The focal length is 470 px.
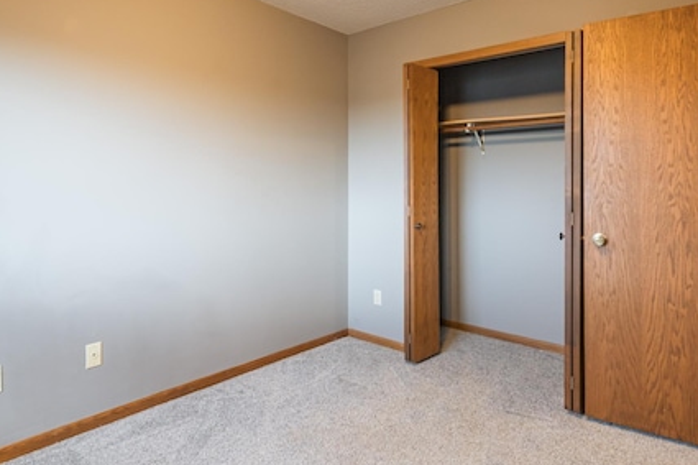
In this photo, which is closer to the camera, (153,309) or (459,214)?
(153,309)

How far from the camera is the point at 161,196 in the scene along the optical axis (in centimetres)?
253

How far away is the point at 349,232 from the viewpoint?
370 centimetres

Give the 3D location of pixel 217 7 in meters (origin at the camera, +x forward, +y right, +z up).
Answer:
(2.70, -0.80, 1.36)

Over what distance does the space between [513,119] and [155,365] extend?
2616 millimetres

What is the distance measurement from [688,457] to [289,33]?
3.18 meters

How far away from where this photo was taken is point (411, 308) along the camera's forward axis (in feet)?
10.2

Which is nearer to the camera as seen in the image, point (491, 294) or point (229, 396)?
point (229, 396)

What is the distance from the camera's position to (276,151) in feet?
10.3

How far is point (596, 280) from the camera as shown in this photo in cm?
235

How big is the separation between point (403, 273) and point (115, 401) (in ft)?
6.33

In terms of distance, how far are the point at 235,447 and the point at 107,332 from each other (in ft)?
2.83

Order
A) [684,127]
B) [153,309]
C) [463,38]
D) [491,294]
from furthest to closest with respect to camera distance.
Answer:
[491,294] > [463,38] > [153,309] > [684,127]

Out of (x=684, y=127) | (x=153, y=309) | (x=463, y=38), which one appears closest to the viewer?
(x=684, y=127)

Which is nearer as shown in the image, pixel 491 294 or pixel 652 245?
pixel 652 245

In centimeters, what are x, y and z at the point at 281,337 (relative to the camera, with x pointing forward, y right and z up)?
(326, -47, -71)

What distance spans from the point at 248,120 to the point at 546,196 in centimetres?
212

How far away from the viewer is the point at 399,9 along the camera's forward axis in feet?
10.2

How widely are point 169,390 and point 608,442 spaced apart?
2201 mm

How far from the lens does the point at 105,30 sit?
2.22 metres

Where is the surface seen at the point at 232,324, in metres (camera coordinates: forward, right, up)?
(2.94, -0.73, -0.56)

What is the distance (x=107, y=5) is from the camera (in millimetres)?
2214

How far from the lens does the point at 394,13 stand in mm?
3193
